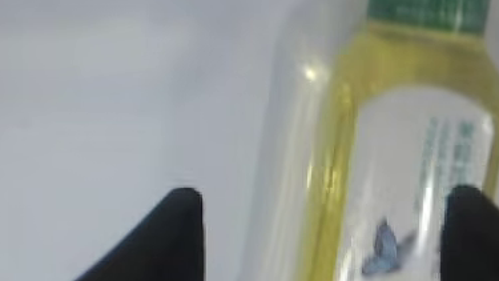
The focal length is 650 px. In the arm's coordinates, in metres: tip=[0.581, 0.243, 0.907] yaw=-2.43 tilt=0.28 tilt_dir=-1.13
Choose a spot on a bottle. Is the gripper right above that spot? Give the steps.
Bottle: at (418, 160)
Where the gripper would land: (292, 105)
Offset right in the image ≈ 0.035 m
Offset up in the image ≈ -0.007 m
Image right, in the arm's axes = (cos(yaw), sin(yaw)) = (cos(-2.43), sin(-2.43)) = (-0.757, -0.653)
Image up, in the arm's axes = (-sin(yaw), cos(yaw)) = (0.653, -0.757)
Move = offset right × image right + offset up × image up = 0.035 × (-0.757, -0.653) + (-0.007) × (0.653, -0.757) = (-0.031, -0.018) m
Target = tip + move = (0.581, 0.243) + (-0.031, -0.018) = (0.550, 0.225) m
Distance to move = √((-0.031)² + (-0.018)²) = 0.036 m
Lined up (within 0.02 m)? 0.036 ≥ 0.02, so no
